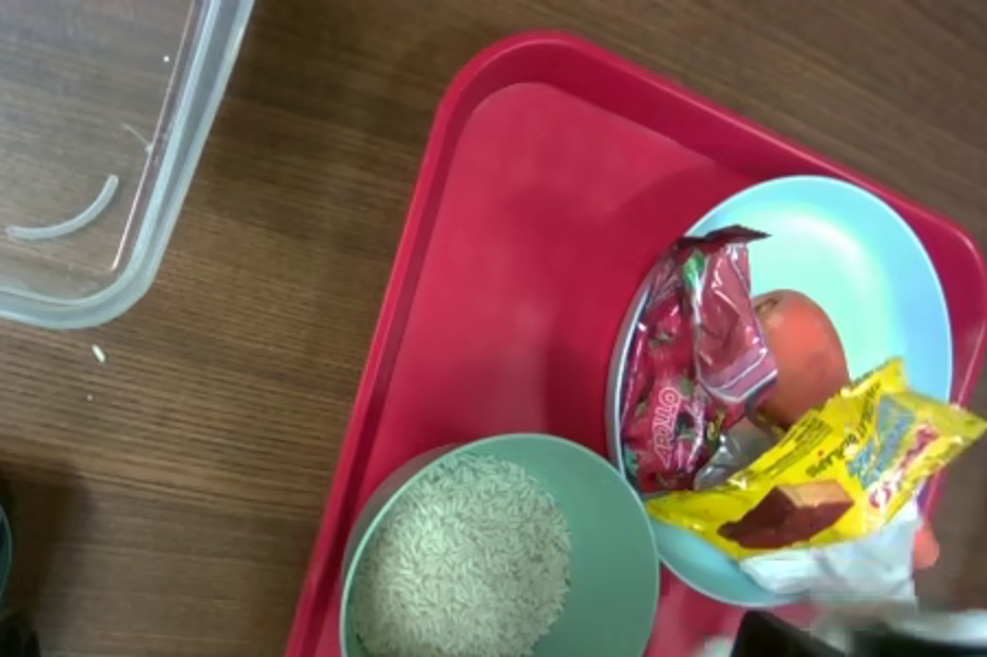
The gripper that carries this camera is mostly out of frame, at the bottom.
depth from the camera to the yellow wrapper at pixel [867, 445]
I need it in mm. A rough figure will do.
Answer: 245
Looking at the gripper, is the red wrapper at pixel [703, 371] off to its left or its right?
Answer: right
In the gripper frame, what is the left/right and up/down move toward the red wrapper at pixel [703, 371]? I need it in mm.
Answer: 119 to the right, then 37 down
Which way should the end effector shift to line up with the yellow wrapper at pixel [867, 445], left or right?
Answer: right
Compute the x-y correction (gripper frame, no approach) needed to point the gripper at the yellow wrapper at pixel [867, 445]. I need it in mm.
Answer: 167 to the right, then 51 down
